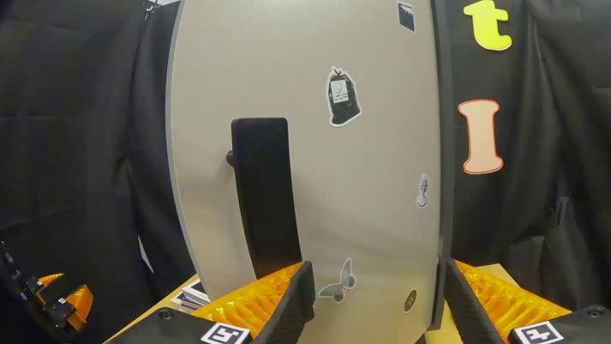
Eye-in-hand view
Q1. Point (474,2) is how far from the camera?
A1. 74.4 cm.

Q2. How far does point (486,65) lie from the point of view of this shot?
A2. 76.9 cm.

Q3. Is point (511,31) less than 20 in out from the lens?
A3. No.

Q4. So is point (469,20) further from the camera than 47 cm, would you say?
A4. Yes.

